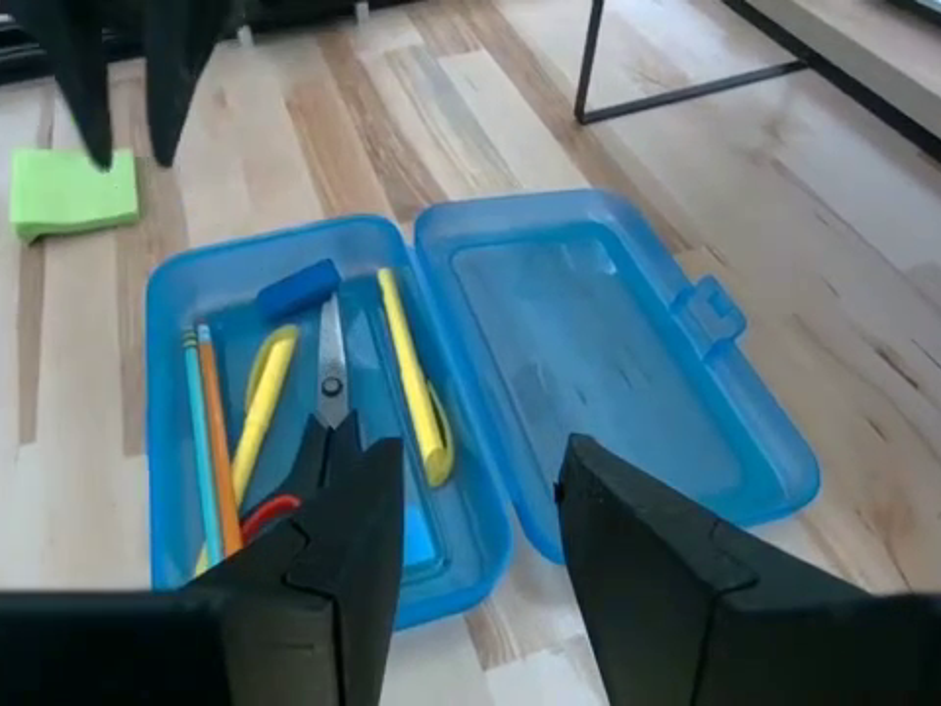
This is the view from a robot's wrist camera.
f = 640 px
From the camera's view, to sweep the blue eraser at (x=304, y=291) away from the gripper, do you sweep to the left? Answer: Yes
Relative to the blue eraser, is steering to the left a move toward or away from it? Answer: Toward
